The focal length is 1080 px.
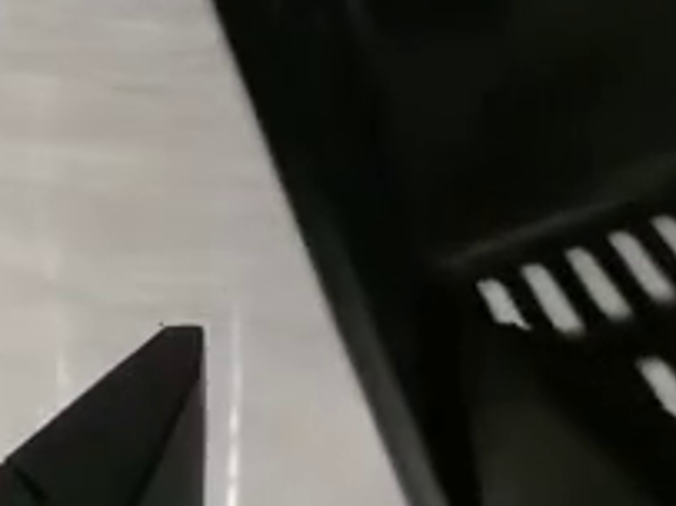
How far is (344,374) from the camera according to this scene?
0.611 ft

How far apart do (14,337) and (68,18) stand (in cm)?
5.3

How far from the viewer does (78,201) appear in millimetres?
162

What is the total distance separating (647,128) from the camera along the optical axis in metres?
0.173

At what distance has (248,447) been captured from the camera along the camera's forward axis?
18.9cm

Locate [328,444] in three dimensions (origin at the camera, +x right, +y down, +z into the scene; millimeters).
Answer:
(-2, 33, 192)

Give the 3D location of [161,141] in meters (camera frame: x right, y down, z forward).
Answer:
(-0.026, -0.017, 0.160)

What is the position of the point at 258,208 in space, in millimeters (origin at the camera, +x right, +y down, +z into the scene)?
(-13, -7, 168)

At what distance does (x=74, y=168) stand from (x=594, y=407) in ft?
0.318

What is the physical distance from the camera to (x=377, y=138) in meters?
0.163

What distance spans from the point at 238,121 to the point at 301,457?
0.064m

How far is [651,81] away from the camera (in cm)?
17.0

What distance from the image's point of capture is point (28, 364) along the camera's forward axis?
173 millimetres

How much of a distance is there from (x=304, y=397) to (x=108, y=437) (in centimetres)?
10.9

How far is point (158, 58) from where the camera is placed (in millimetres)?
154

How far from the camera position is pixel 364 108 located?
0.525ft
